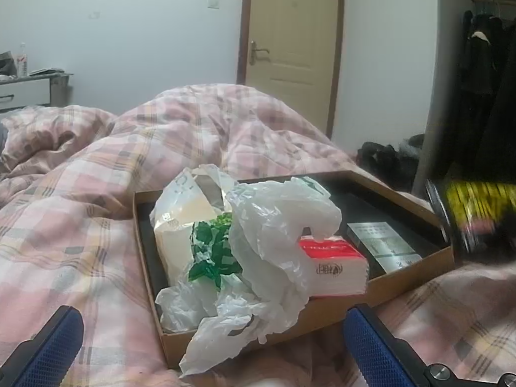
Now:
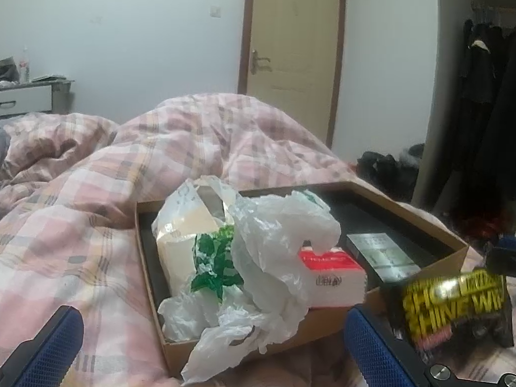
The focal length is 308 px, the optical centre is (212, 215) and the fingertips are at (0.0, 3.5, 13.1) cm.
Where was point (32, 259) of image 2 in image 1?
[29, 250]
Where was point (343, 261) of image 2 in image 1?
[344, 249]
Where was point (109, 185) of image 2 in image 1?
[107, 175]
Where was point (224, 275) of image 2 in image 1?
[222, 263]
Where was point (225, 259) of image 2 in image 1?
[223, 247]
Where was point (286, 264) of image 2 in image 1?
[286, 252]
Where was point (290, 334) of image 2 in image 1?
[290, 324]
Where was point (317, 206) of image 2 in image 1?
[316, 192]
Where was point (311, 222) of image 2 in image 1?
[311, 208]
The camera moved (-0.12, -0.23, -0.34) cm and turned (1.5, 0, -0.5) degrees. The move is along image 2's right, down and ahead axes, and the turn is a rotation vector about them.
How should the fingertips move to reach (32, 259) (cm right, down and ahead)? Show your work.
Same point in image 1: (29, 250)
Lens distortion: too large to triangulate
Depth ≈ 18.7 cm
Right of the camera ≈ -12.5 cm
Down from the camera ≈ 3.0 cm
From the fingertips = (right, down, depth) - fingertips = (-12.5, 3.0, 18.7) - (0.0, 3.5, 13.1) = (-12.5, -0.5, 5.6) cm
Would closing now pinch that exact spot? no
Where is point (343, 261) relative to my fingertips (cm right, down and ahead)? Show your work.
Same point in image 1: (344, 249)
Lens distortion: small
Corrected for the turn = (344, 249) rotated by (-1.5, 0, 0.5) degrees = (344, 258)
Parallax in y = 258 - 261 = -3 px, too small to triangulate
Depth ≈ 19.0 cm
Right of the camera ≈ 8.7 cm
Down from the camera ≈ 3.0 cm
From the fingertips = (right, down, depth) - fingertips = (8.7, 3.0, 19.0) - (0.0, 3.5, 13.1) = (8.7, -0.5, 5.9) cm
Would closing now pinch that exact spot? no
